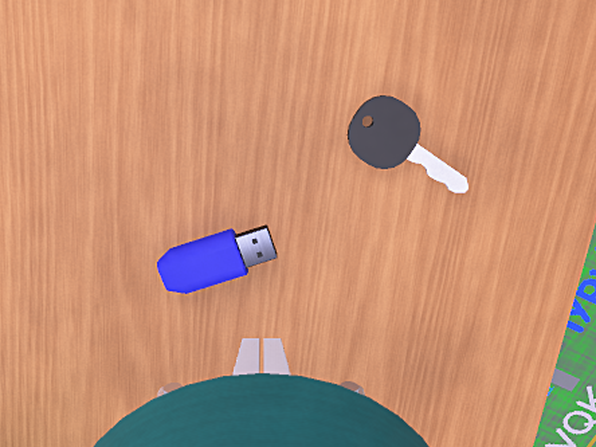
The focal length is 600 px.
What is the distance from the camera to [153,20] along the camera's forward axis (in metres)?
0.198

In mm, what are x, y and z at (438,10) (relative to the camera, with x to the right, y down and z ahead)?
(46, -69, 202)

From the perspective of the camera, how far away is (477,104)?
210 mm

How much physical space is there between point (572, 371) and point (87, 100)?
211mm

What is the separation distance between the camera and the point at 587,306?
0.234 meters

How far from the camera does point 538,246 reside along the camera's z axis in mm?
226

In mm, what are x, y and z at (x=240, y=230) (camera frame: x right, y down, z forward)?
(-21, 3, 218)

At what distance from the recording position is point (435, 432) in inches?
9.69

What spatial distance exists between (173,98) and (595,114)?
145 mm

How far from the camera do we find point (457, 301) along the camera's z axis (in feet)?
0.755

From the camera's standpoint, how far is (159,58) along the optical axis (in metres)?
0.201

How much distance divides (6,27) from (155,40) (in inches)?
1.88

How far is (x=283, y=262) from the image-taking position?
0.729ft

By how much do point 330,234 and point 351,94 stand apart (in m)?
0.050
